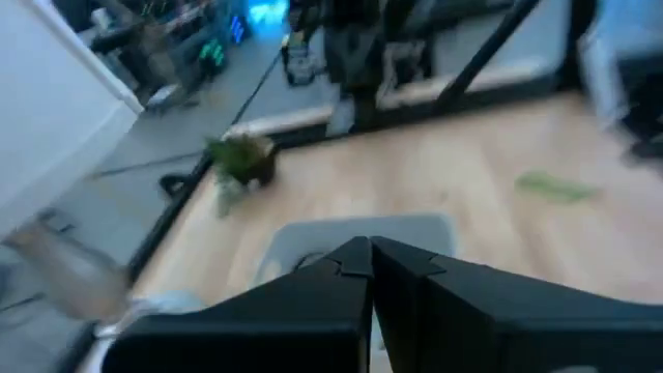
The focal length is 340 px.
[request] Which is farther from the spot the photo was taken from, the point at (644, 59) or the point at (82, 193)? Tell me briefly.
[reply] The more distant is the point at (82, 193).
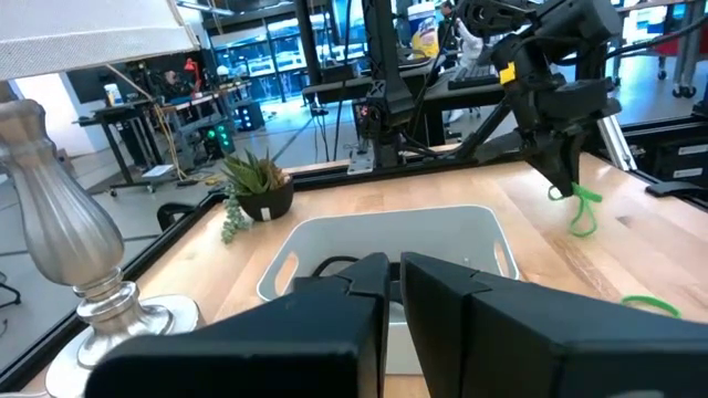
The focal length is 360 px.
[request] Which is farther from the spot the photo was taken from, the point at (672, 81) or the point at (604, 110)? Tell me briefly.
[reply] The more distant is the point at (672, 81).
